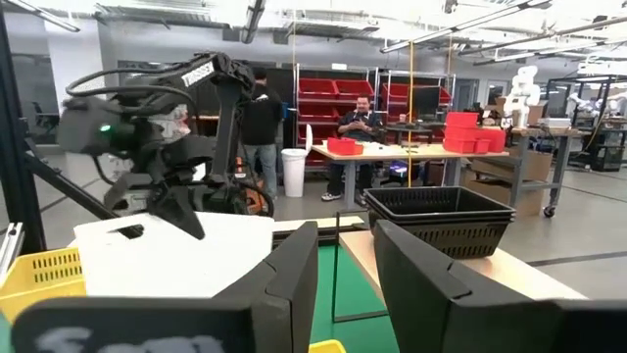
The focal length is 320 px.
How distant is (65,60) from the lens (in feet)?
14.611

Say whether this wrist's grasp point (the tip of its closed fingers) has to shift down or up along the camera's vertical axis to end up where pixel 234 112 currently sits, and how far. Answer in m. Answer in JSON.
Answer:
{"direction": "up", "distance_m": 0.155}

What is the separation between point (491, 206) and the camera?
0.396 meters

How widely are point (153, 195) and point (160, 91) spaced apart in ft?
0.518

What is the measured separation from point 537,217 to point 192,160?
386.1 centimetres

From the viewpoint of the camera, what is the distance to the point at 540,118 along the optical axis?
3064 millimetres

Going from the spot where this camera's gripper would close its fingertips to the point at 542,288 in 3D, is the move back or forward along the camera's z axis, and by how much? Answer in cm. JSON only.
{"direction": "forward", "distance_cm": 21.2}

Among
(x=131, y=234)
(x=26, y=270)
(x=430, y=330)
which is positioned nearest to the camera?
(x=430, y=330)

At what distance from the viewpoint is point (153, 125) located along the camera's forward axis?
0.462m

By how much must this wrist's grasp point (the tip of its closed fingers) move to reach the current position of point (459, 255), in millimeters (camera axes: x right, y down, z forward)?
(161, 73, 263)

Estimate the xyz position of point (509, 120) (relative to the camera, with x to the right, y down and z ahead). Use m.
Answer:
(1.850, -0.546, 2.974)

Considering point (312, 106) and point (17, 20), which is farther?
point (17, 20)

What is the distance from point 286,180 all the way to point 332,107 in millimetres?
1036

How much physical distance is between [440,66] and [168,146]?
5.245 meters

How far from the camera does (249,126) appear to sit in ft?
11.522

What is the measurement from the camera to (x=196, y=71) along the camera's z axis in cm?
56.5

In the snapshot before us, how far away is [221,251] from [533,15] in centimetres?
555.6

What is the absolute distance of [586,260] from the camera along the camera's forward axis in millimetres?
2439

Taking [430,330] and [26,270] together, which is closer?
[430,330]

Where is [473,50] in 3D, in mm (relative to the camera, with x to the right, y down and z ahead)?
(2380, -1905, 4700)

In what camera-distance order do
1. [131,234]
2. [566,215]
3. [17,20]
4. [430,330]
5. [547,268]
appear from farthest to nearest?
[17,20] → [566,215] → [547,268] → [131,234] → [430,330]

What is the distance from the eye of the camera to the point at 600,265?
237.5cm

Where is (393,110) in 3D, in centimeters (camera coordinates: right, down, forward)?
(97.1, -83.3, 390.6)

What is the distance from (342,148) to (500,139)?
146.6 cm

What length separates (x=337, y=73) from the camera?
154.84 inches

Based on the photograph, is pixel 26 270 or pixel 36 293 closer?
pixel 36 293

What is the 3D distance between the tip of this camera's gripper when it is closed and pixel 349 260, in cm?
58.6
